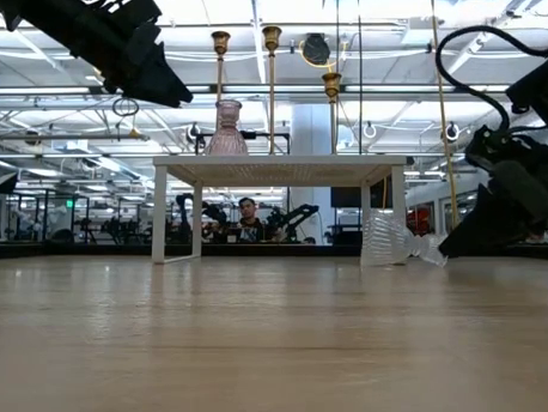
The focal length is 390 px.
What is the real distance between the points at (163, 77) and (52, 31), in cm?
12.9
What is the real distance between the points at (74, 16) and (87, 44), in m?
0.032
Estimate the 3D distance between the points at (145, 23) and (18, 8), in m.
0.142
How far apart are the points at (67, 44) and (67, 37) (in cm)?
1.1
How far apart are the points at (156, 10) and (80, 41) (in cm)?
9.9
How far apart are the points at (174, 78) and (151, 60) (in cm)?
4.1
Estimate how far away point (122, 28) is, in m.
0.464
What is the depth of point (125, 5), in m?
0.467
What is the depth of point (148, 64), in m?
0.449
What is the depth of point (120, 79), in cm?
52.9
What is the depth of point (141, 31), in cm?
41.4
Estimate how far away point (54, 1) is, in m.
0.430
